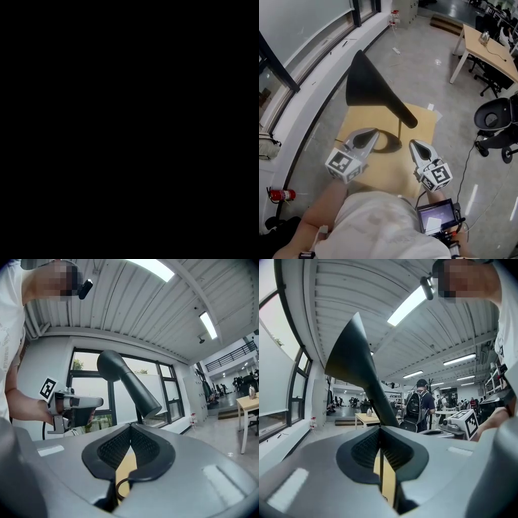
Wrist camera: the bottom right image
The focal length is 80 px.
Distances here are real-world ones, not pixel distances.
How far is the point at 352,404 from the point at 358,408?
68.5 centimetres

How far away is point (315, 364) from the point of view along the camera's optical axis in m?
2.039

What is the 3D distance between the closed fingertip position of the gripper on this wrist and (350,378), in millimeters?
96

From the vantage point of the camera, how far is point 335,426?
101.98 inches

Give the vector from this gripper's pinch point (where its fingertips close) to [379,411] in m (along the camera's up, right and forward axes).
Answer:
(-0.004, -0.016, 0.069)

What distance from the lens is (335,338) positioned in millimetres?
1646

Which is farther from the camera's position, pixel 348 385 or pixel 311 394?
pixel 348 385

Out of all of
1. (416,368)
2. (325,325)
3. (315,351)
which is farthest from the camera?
(416,368)

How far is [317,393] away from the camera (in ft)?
6.466

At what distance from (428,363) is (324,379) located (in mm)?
5209

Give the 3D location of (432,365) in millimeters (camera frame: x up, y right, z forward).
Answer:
(1096, 2127, 3428)

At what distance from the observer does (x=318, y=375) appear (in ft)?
7.421

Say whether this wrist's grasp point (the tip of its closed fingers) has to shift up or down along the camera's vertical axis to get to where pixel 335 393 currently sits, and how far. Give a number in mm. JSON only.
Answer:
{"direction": "down", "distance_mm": 329}

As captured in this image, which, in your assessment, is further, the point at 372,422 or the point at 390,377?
the point at 390,377

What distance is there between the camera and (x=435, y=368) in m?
3.683

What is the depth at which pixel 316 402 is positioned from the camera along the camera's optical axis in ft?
6.291

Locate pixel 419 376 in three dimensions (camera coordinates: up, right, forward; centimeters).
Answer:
(76.2, 190.6, 463.3)

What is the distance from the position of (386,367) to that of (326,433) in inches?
147.57

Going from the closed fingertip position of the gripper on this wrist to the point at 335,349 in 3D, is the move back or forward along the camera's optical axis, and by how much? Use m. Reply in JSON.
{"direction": "back", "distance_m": 0.026}

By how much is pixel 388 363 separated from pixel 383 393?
3.431 metres

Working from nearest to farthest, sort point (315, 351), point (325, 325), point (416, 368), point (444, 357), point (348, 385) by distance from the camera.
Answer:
point (325, 325), point (315, 351), point (444, 357), point (416, 368), point (348, 385)

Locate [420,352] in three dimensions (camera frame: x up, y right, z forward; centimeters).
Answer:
(129.0, 117.7, 254.9)

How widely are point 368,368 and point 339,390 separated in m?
5.609

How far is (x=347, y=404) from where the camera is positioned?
4791 millimetres

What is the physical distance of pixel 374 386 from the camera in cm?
16.4

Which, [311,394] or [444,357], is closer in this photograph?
[311,394]

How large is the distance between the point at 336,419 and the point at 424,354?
4.790 metres
